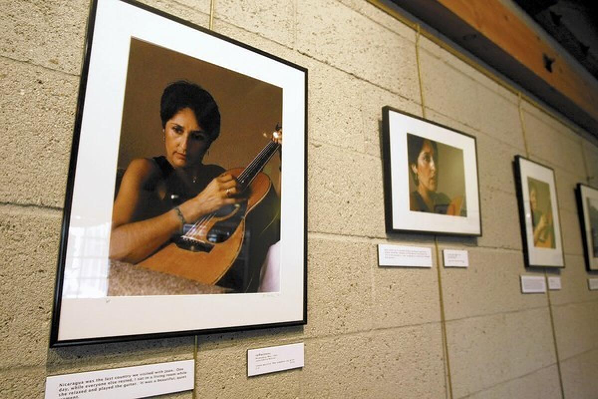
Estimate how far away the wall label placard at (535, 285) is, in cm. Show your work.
Edge pixels: (520, 284), (546, 284)
True size ≈ 13.1 cm
Size in the image = 546 - 520 = 26 px
Focal length ≈ 350 px
Depth = focal length · true size / size in the image = 350 · 13.1 / 26 = 176.3 cm
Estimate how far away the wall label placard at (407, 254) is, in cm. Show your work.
Edge pixels: (377, 255), (432, 256)
True size ≈ 19.1 cm
Size in the image = √((432 - 377)² + (256 - 255)²) = 55 px
Depth = focal length · true size / size in the image = 350 · 19.1 / 55 = 121.5 cm
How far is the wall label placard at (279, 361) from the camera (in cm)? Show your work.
Edge pixels: (247, 363), (304, 356)
True size ≈ 14.7 cm
Size in the image = √((304 - 247)² + (363 - 356)²) = 57 px
Depth = focal length · true size / size in the image = 350 · 14.7 / 57 = 90.3 cm
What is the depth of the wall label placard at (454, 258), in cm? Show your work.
Edge pixels: (442, 258), (468, 258)
True size ≈ 10.3 cm
Size in the image = 468 - 442 = 26 px
Depth = focal length · true size / size in the image = 350 · 10.3 / 26 = 138.7 cm
